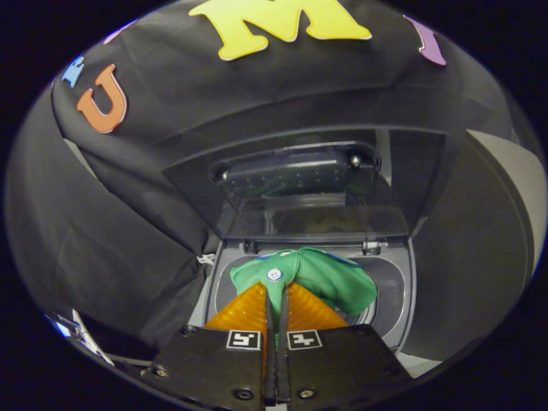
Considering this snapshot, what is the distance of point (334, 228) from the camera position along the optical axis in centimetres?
25.6

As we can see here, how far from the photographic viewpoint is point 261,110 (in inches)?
15.51

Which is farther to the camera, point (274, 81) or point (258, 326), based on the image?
point (274, 81)

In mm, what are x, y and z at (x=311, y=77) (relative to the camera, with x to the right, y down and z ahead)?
(83, -331, 308)

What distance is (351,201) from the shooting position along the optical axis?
209mm

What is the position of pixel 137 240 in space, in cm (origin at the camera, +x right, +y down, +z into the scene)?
(-69.5, 20.1, 72.7)

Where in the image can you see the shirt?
(319, 274)

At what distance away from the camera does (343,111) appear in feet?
1.240

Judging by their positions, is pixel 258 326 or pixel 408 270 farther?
pixel 408 270

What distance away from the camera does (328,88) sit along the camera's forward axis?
32.9 centimetres

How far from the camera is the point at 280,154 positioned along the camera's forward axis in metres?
0.183

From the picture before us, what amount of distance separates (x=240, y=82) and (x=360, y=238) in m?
0.441

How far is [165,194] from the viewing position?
0.705 m

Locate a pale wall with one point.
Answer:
(513, 171)

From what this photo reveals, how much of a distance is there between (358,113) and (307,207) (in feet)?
1.163

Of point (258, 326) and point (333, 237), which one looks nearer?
point (258, 326)

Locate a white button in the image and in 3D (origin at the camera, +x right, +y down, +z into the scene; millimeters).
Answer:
(274, 274), at (0, 63, 137)

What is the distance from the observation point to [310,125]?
0.424m

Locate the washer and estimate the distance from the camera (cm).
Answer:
(399,297), 18.5 cm

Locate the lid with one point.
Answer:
(307, 188)

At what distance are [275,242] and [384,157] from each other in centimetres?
23.2

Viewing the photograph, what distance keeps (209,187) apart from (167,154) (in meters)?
0.414
